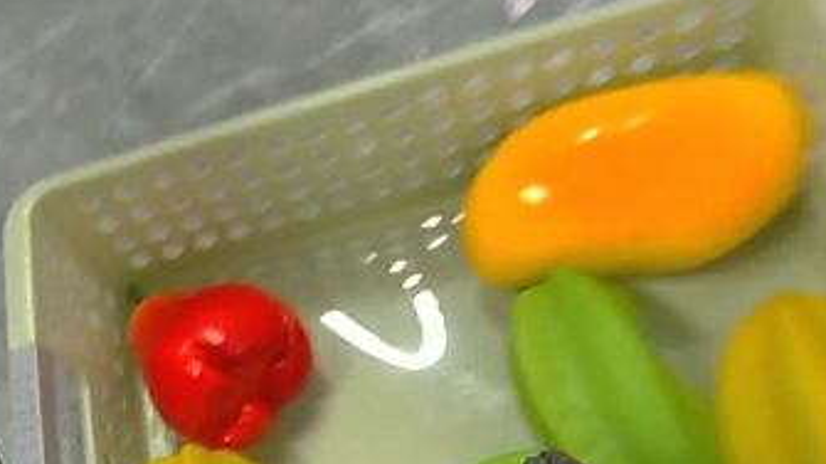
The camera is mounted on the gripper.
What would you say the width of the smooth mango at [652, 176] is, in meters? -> 0.065 meters.
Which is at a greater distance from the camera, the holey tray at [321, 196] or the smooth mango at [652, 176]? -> The holey tray.
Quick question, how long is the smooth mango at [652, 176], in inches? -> 4.4 inches.
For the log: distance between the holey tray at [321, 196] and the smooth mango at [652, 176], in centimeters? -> 12.2 centimeters.
